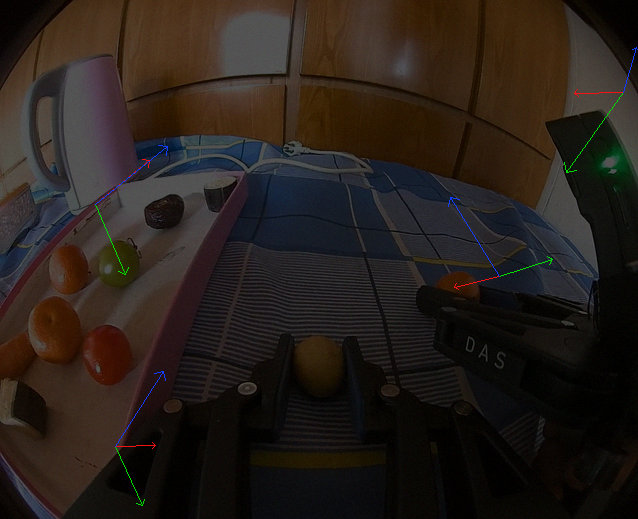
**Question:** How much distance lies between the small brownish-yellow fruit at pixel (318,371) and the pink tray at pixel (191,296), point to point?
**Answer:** about 77 mm

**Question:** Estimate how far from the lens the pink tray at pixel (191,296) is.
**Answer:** about 119 mm

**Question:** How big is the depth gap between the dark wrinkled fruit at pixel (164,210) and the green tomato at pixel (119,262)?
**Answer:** about 60 mm

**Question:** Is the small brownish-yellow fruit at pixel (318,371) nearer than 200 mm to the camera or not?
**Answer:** yes

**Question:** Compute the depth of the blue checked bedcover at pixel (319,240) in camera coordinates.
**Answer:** about 211 mm

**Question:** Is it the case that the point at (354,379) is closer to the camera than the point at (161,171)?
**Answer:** yes

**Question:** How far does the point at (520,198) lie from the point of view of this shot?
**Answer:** about 504 mm

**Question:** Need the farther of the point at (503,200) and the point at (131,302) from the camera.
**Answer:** the point at (503,200)

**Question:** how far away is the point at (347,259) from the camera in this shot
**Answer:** about 194 mm

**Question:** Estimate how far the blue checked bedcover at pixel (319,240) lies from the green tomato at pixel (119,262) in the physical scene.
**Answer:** about 161 mm

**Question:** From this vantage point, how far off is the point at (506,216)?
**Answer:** about 329 mm

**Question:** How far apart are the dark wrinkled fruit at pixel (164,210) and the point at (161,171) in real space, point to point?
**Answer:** about 201 mm

